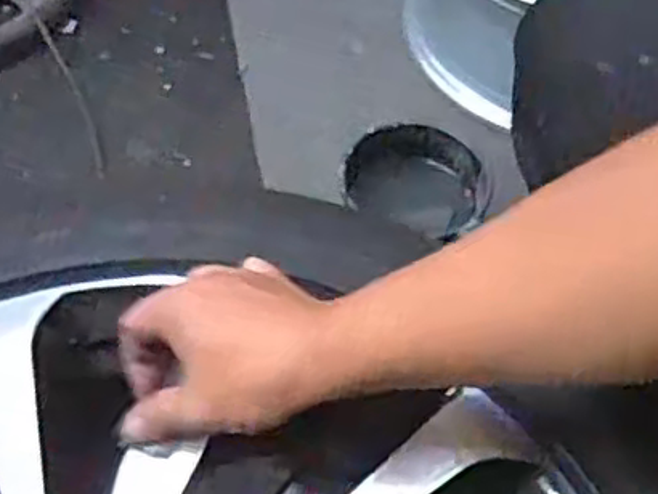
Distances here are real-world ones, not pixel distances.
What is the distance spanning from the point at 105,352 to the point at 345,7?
2.197 feet

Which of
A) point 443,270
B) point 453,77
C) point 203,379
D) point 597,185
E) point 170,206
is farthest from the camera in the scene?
point 453,77

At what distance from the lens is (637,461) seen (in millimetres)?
498

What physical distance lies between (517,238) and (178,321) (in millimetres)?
193

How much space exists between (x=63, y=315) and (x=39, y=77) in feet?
1.687

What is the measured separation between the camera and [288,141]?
1.003 meters

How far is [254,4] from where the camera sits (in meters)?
1.123

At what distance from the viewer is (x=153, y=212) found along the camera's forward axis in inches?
24.04

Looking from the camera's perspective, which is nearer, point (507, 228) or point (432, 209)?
point (507, 228)

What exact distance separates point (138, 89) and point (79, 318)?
0.494 m

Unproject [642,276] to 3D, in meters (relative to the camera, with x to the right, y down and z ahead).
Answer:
(0.124, 0.012, 0.370)

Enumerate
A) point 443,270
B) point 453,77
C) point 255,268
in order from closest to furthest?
1. point 443,270
2. point 255,268
3. point 453,77

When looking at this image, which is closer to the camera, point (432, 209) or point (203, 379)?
point (203, 379)

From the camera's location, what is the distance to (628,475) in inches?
19.72

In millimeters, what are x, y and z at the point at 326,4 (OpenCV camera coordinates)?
(-3, -299, 1134)

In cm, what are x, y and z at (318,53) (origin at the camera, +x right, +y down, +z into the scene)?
(-1.2, -22.4, 107.2)

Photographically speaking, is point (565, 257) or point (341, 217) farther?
point (341, 217)

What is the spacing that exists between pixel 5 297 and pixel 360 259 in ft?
0.716

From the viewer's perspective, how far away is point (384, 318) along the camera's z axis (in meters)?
0.432

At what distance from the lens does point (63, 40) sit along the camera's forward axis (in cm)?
104.2

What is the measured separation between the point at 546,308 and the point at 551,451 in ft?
0.518

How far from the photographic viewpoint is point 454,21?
0.997 m

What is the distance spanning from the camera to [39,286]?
1.906 ft
